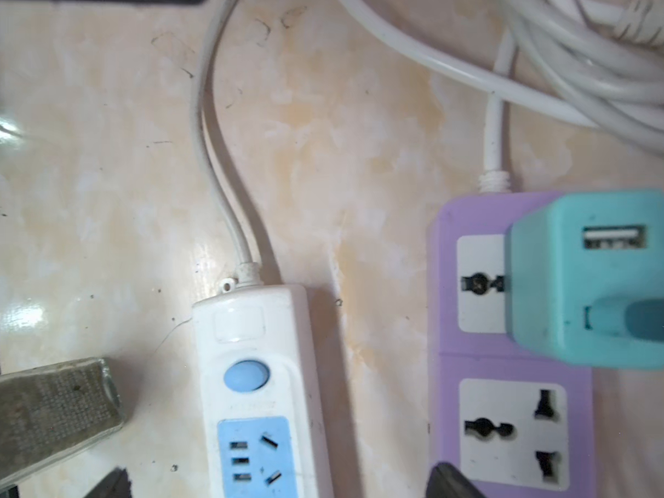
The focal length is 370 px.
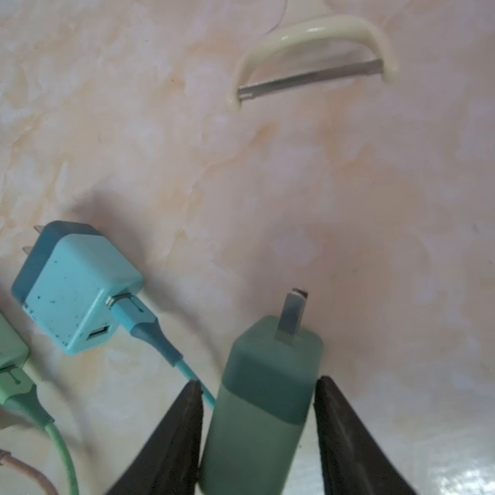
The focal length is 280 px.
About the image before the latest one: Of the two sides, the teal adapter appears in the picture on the right.
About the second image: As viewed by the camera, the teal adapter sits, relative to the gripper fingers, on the left.
